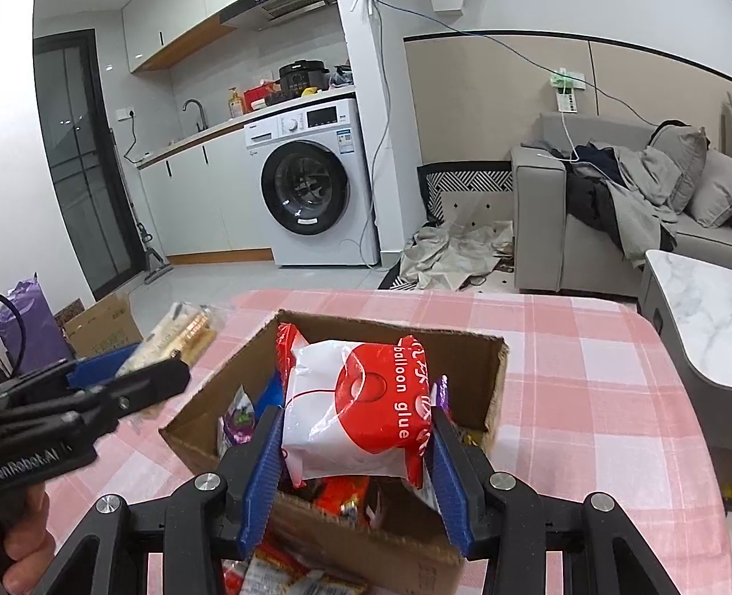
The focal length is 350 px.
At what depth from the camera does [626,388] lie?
1.025 ft

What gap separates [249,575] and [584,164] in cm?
169.9

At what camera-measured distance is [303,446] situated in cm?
9.7

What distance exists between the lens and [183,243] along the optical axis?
2.55 m

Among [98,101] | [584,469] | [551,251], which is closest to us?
[584,469]

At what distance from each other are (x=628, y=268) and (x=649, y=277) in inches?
19.13

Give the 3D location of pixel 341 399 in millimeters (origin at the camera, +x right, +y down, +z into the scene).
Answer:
(-8, 32, 106)

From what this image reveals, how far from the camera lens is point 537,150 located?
152.6 centimetres

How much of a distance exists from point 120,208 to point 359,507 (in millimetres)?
3060

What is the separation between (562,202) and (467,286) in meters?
0.63

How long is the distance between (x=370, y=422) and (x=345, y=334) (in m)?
0.21

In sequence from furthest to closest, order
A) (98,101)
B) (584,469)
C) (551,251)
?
1. (98,101)
2. (551,251)
3. (584,469)

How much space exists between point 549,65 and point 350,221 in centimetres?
164.5

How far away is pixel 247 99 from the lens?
6.700ft

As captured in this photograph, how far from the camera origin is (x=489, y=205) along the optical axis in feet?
6.73

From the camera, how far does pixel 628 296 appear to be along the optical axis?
1214 mm

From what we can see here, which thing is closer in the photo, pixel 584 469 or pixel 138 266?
pixel 584 469

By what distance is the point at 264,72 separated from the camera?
2.16m

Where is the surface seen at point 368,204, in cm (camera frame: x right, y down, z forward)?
(1.6, -49.6, 182.7)

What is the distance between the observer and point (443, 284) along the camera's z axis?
5.394 feet

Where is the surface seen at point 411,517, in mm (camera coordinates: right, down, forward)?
(37, 170, 233)

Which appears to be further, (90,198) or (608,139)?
(90,198)

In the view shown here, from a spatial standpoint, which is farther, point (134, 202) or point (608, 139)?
point (134, 202)
